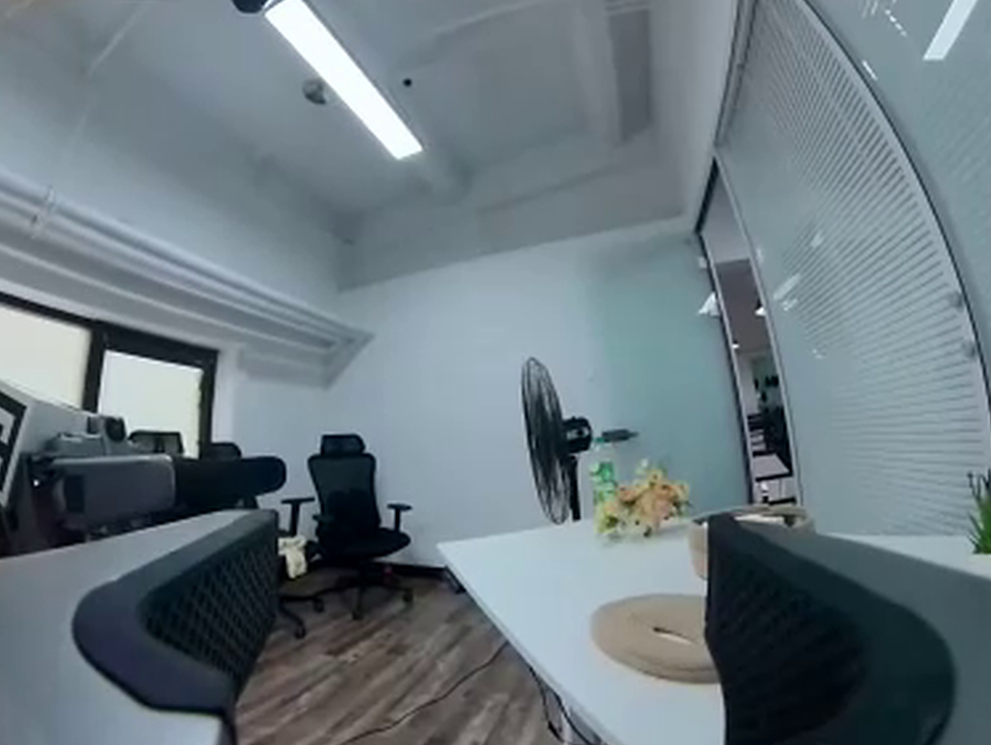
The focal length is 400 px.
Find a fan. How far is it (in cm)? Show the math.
Pixel: (557, 441)
Endpoints: (527, 442), (590, 433)
Size in pixels = √((590 − 527)² + (442 − 433)²) = 64 px
Actual size ≈ 28.6 cm
Distance from the camera = focal length × actual size ÷ size in pixels = 400 × 28.6 ÷ 64 = 178.8 cm
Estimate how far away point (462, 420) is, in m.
2.835
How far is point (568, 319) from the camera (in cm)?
273.5
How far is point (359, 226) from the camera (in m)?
3.724
